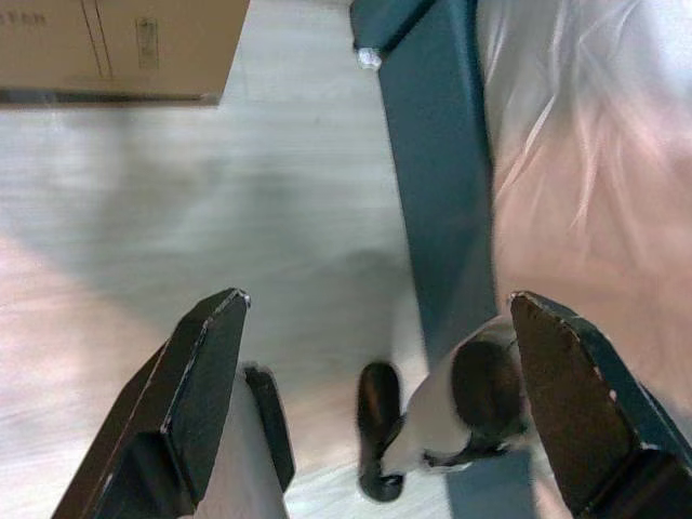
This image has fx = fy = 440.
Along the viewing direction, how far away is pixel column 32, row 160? Looking through the camera, pixel column 32, row 160 is about 53.9 centimeters away.
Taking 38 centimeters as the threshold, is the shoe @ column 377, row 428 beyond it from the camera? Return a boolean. true
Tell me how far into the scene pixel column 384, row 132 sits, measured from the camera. By my estimate, pixel column 384, row 132 is 76.1 centimeters from the camera.
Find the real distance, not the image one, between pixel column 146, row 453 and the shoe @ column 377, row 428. Measured point to point, pixel column 146, row 453 and the shoe @ column 377, row 428 are 63.3 centimeters apart.
